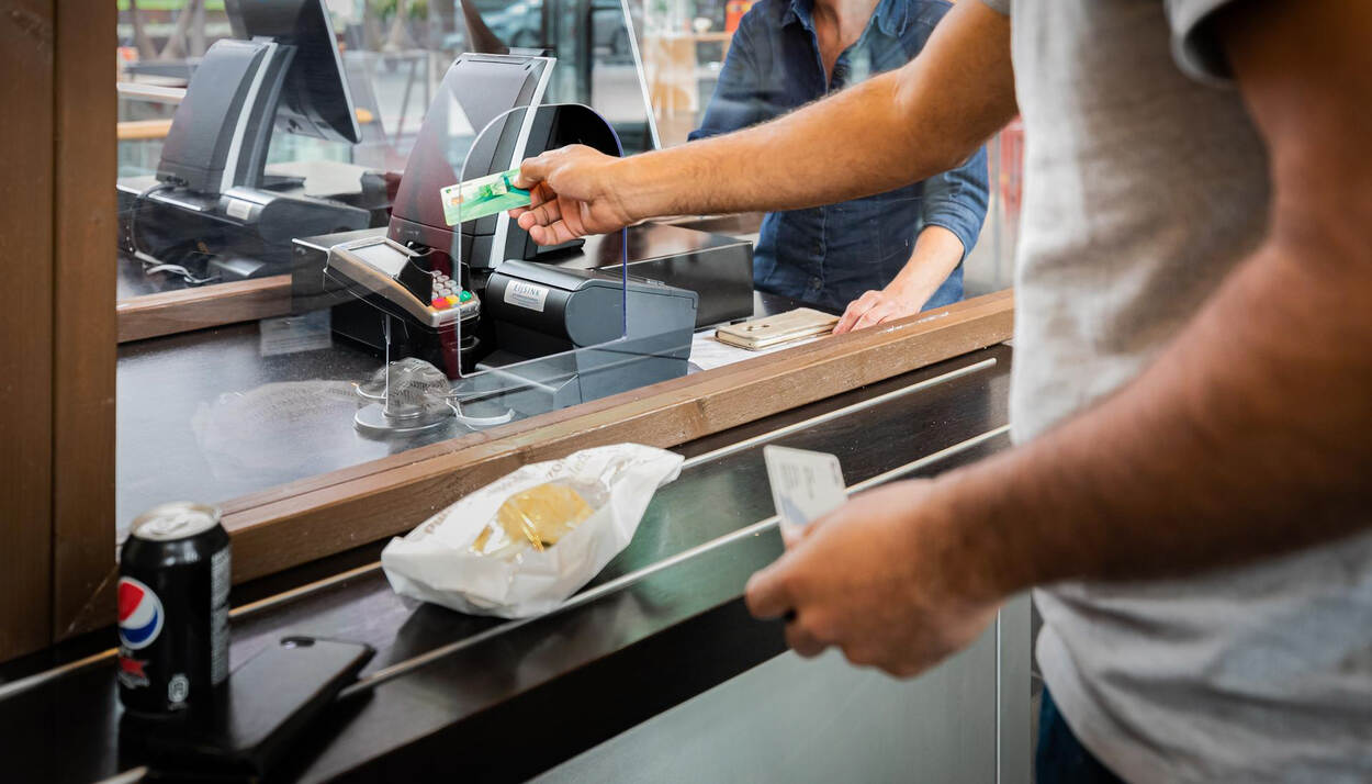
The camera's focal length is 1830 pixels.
Which of these is closer to the viewer: pixel (717, 300) or the card reader stand at pixel (406, 309)?
The card reader stand at pixel (406, 309), by the look of it.
What distance is the white plastic wrapper at pixel (530, 568) from the camera at in cm?
Looks like 127cm.
What's the camera depth reading for the pepsi can at pixel (173, 609) in cm?
It's 113cm away.
